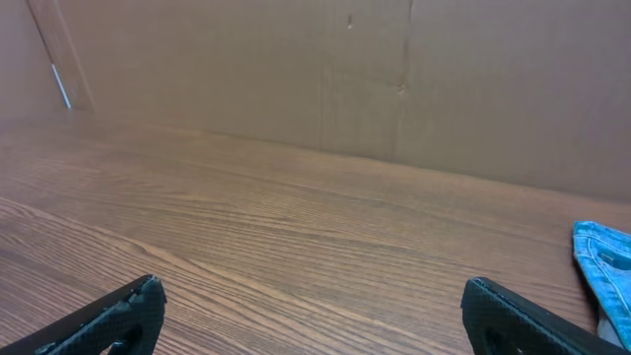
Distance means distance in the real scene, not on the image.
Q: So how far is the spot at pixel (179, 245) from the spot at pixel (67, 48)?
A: My estimate is 75.6cm.
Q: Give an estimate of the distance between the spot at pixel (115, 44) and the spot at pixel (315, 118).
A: approx 52.2cm
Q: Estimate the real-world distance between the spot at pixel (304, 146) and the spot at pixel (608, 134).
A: Roughly 51.9cm.
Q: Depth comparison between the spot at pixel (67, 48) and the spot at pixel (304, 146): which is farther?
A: The spot at pixel (67, 48), it's more distant.
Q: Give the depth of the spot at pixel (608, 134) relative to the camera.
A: Estimated at 49.2cm.
